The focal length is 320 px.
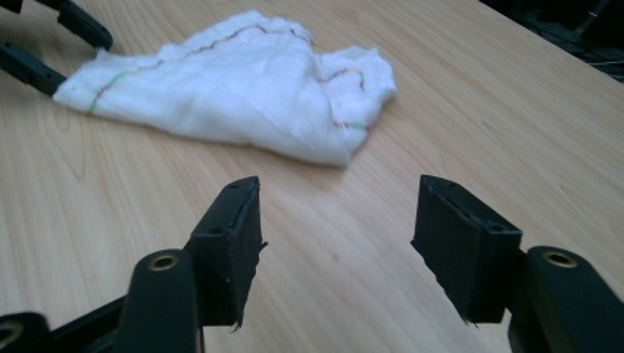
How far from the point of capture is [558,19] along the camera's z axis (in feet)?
5.744

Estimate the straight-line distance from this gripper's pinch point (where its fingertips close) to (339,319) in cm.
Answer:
9.2

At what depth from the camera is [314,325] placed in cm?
17.0

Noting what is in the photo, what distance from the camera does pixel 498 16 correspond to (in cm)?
38.7

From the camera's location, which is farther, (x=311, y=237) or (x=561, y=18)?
(x=561, y=18)

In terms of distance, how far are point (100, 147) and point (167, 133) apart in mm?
45

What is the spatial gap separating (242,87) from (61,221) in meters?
0.139

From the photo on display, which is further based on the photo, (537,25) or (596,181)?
(537,25)

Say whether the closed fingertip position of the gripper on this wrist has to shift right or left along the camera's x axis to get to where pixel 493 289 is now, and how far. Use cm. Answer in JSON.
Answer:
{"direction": "right", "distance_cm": 3.3}

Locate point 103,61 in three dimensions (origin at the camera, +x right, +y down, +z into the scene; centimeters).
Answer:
(-17.0, -9.6, 26.0)

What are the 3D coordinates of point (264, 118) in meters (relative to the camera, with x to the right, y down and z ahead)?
(-0.031, -0.039, 0.212)

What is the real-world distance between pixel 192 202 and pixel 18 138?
135 mm

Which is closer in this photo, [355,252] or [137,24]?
[355,252]

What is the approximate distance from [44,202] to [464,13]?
0.449 meters

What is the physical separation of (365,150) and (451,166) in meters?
0.066

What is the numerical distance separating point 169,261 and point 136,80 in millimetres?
214

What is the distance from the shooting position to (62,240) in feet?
0.600

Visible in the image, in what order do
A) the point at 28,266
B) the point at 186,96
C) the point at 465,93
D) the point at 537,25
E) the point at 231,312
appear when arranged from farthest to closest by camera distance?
the point at 537,25 → the point at 465,93 → the point at 186,96 → the point at 28,266 → the point at 231,312

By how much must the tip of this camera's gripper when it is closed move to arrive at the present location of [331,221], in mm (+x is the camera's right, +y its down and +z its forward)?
(5, 20, 93)

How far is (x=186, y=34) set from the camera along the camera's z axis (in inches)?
12.11

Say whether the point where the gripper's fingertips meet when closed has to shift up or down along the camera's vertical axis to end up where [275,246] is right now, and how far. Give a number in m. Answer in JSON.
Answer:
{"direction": "down", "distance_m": 0.033}

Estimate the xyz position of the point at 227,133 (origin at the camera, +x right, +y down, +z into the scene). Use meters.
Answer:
(-0.058, -0.031, 0.223)

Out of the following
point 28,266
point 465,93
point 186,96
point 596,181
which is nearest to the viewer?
point 28,266

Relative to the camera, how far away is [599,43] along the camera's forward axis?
1655 mm

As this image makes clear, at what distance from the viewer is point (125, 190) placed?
20.5 centimetres

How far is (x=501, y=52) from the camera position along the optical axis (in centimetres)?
34.2

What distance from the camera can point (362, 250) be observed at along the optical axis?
0.196 metres
